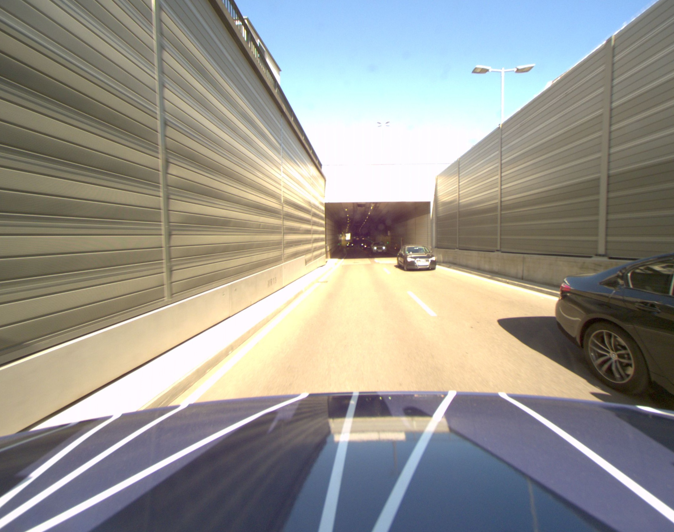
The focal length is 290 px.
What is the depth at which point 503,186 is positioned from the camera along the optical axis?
10.6 m

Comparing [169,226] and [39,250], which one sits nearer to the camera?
[39,250]

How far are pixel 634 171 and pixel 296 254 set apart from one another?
10.3 m

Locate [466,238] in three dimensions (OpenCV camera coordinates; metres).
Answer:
(7.02, -1.49, 14.81)

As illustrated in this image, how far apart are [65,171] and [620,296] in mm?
5881

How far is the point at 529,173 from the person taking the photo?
8903mm

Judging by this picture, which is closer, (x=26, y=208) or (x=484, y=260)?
(x=26, y=208)

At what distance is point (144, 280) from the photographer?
12.2 feet

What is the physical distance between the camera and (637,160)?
5.28 m

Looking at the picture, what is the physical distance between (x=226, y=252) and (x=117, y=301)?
2.65m

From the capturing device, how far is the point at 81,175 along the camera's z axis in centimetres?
288

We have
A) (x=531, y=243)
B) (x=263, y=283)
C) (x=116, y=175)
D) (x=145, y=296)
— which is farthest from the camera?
(x=531, y=243)

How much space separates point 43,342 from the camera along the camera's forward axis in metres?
2.63

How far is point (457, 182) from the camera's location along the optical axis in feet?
52.3

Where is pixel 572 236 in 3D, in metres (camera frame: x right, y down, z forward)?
(6.31, -0.79, 7.14)

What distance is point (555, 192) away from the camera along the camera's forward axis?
7.72m

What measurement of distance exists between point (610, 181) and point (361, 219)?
128 ft

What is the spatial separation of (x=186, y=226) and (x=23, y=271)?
2212mm

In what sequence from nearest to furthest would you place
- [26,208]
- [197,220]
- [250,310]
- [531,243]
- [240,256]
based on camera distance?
[26,208] → [197,220] → [240,256] → [250,310] → [531,243]

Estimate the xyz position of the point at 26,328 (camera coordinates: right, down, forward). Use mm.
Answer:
(-2467, 488, 2498)

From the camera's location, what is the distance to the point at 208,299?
516cm

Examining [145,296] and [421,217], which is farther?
[421,217]

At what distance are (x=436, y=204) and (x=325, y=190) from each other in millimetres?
8457
